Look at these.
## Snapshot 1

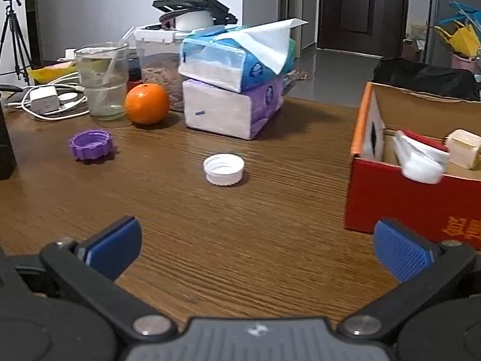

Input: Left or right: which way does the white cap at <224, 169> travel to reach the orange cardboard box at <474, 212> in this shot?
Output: right
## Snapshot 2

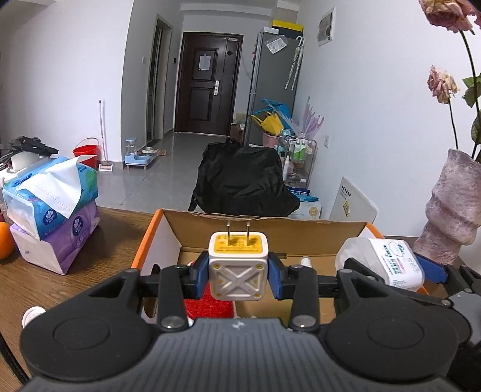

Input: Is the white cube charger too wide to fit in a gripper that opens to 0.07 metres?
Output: no
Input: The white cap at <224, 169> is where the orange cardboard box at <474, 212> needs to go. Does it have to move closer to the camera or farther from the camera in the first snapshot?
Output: farther
